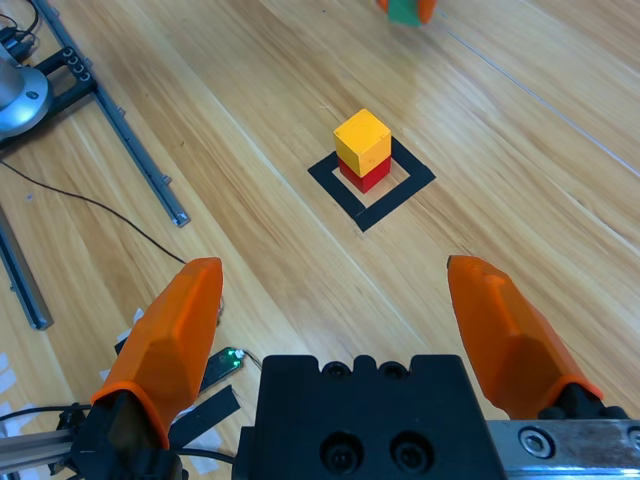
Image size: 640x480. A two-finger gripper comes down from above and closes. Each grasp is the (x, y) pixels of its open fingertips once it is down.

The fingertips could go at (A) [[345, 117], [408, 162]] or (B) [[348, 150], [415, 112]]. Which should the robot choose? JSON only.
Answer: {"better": "A", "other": "finger_hits_object"}

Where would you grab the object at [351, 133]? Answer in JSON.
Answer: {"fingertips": [[340, 119], [384, 183]]}

